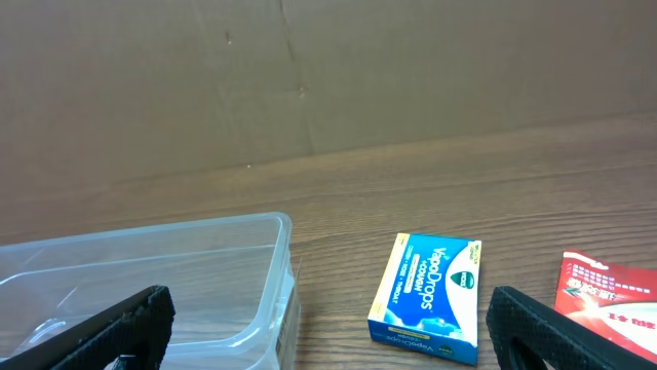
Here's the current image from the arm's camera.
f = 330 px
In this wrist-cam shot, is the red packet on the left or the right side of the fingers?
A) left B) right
B) right
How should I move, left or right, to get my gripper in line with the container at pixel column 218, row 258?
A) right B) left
B) left
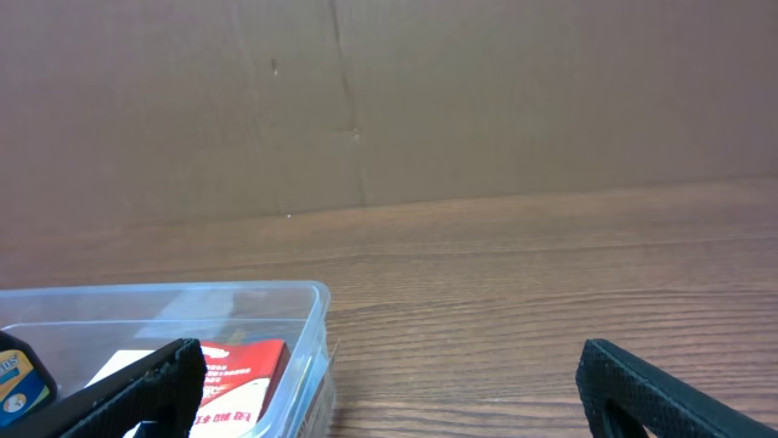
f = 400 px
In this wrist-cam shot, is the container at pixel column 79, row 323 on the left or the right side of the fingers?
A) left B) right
A) left
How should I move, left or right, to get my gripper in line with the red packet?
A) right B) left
B) left
